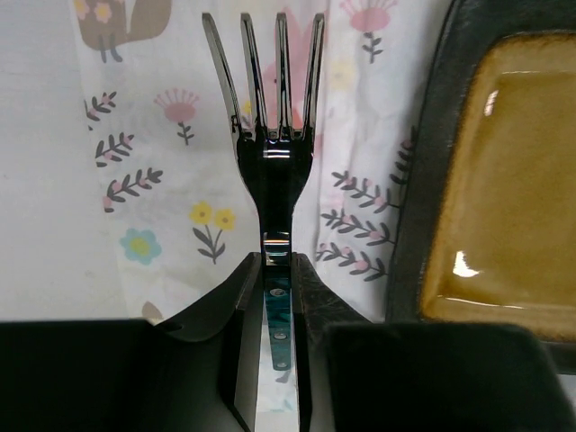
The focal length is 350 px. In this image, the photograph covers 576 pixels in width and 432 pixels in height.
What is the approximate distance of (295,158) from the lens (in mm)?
115

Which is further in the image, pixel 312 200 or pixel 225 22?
pixel 312 200

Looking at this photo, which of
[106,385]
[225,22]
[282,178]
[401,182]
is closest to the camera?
[106,385]

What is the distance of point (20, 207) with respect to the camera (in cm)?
21.8

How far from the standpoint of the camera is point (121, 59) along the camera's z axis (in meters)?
0.18

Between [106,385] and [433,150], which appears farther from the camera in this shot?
[433,150]

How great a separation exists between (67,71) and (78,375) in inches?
8.12

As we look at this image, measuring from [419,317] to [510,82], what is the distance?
13.2 centimetres

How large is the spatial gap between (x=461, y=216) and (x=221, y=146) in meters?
0.14

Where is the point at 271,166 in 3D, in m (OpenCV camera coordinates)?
(-0.006, -0.018, 0.116)

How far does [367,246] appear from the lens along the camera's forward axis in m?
0.21

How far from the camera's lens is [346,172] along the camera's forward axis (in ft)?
0.63

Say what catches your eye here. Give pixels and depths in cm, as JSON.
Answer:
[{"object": "fork", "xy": [274, 180], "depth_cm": 11.8}, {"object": "plate", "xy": [504, 199], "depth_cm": 18.8}]

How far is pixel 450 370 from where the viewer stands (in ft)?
0.10

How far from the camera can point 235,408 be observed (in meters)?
0.07

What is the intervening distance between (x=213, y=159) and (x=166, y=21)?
2.80 inches

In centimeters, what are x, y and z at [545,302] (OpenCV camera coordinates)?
(15.3, 4.9, 20.9)

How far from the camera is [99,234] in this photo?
0.725 feet
